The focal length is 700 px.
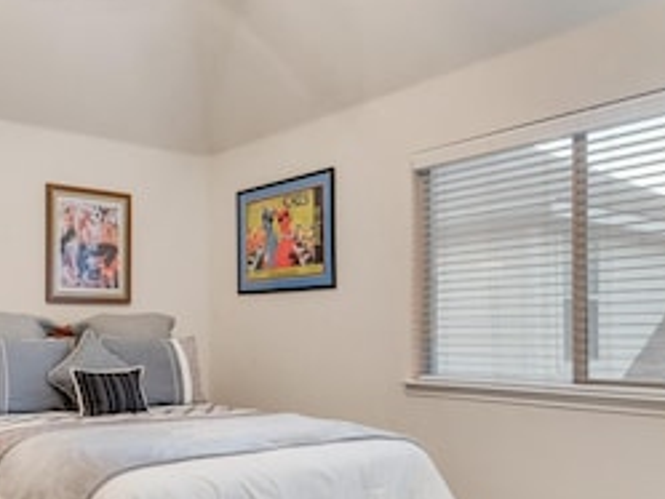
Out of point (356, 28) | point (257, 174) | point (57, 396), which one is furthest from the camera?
point (257, 174)

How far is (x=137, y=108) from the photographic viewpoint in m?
4.03

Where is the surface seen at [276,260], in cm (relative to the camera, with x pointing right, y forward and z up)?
(-37, 414, -7)

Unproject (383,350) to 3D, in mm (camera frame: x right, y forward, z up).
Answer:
(206, 3593, -514)

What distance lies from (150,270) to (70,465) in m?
2.45

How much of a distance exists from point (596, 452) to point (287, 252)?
6.06 ft

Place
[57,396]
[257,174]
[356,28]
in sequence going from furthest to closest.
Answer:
[257,174] > [356,28] > [57,396]

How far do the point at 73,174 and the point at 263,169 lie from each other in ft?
3.71

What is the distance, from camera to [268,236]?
421 cm

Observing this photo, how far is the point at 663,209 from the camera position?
9.90 feet

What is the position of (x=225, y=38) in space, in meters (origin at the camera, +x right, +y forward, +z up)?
(-0.62, 3.91, 1.13)

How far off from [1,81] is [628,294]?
302 cm

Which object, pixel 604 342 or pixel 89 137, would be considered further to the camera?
pixel 89 137

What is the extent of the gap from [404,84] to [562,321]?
1.31 meters

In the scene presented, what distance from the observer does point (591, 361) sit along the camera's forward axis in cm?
311

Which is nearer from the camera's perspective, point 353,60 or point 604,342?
point 604,342

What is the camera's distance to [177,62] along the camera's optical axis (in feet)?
13.1

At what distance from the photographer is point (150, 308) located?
4222mm

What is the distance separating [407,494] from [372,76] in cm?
206

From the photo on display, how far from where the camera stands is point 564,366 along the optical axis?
3.18 m

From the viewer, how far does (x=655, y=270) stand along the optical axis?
3010 millimetres

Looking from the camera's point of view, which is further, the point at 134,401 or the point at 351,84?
the point at 351,84

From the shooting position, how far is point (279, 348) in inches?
161
